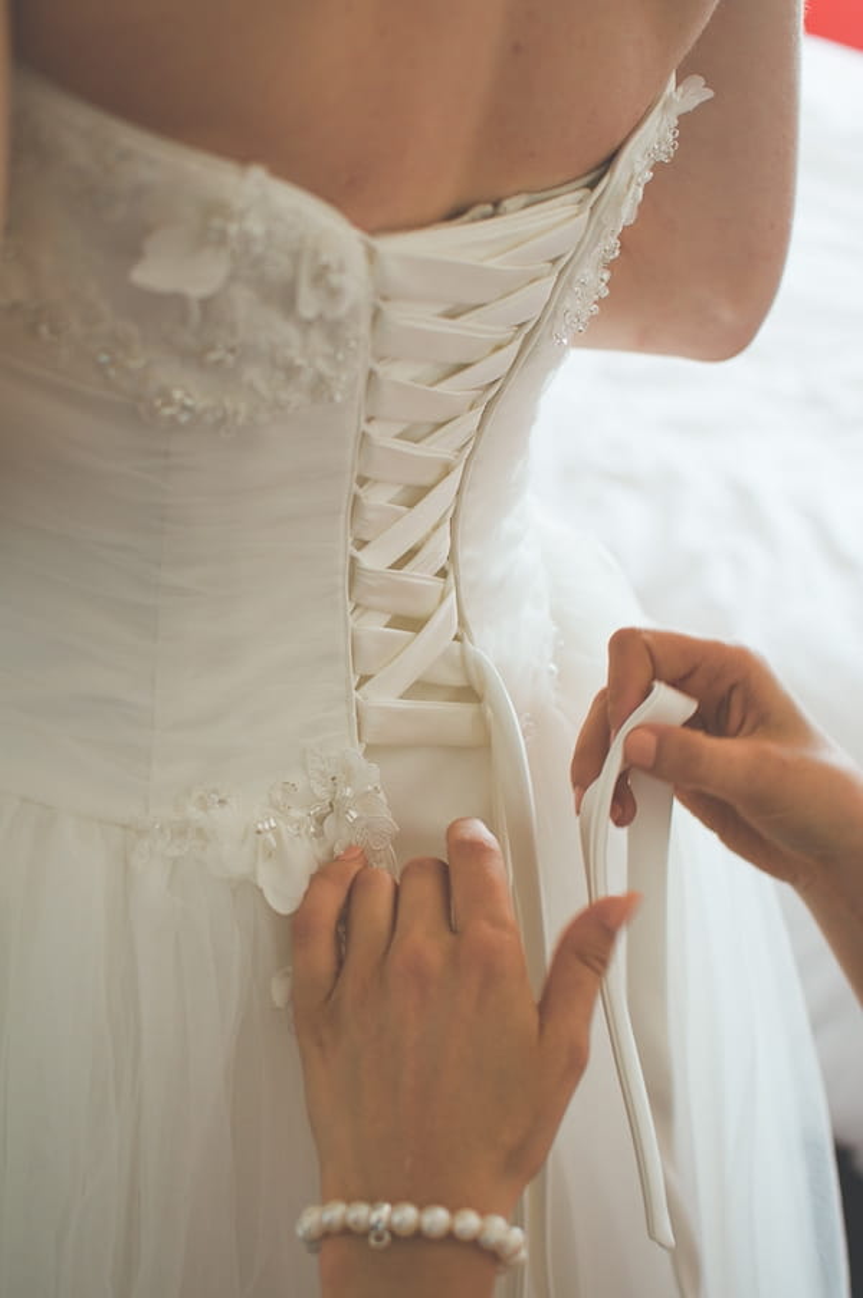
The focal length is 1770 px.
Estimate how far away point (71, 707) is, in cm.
56.7
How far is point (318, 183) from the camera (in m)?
0.49
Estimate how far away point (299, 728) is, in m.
0.58
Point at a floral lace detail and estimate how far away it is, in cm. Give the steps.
Position in the image: (279, 830)
Opposite edges: (133, 858), (386, 807)
Apparent size = √((386 - 133)² + (858 - 807)²) = 258 px
True size ≈ 8.3 cm
Depth = focal length · true size / apparent size = 1770 · 8.3 / 258 = 56.9 cm
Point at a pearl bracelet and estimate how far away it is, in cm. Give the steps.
Position in the image: (412, 1225)
Opposite edges: (299, 1216), (524, 1236)
Apparent size = √((524 - 299)² + (1236 - 1216)²) = 226 px
True size ≈ 6.5 cm
Depth = focal length · true size / apparent size = 1770 · 6.5 / 226 = 50.9 cm
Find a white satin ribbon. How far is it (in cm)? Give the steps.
Position in the image: (640, 962)
Opposite edges: (653, 686), (658, 1242)
Apparent size = √((658 - 653)² + (1242 - 686)²) = 556 px
True size ≈ 18.3 cm
Depth = focal length · true size / apparent size = 1770 · 18.3 / 556 = 58.3 cm
